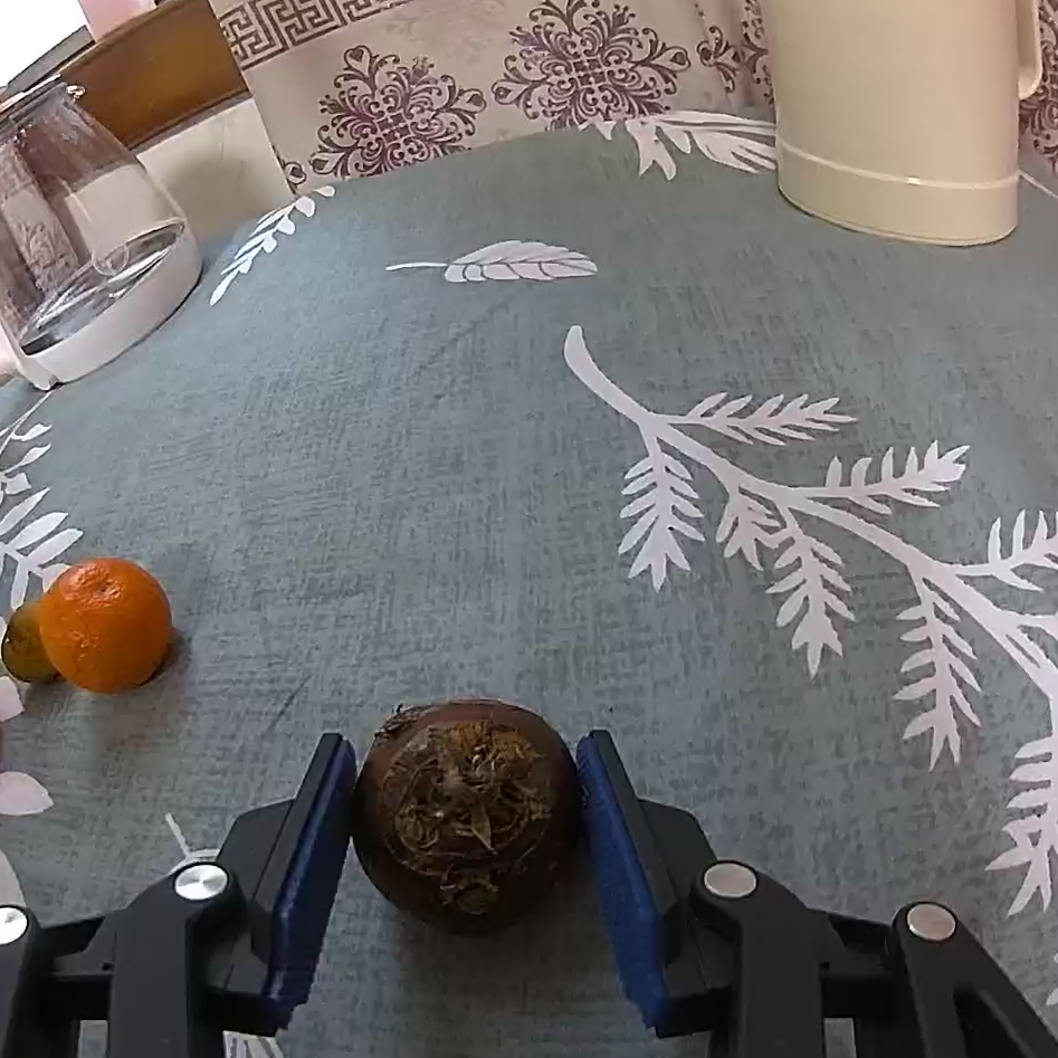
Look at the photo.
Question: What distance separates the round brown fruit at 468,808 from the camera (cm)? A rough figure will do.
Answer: 10 centimeters from the camera.

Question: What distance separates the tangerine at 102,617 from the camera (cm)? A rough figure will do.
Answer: 17 centimeters from the camera.

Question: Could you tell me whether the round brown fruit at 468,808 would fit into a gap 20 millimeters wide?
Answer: No

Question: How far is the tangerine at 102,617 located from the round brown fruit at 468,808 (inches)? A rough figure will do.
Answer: About 5 inches apart.

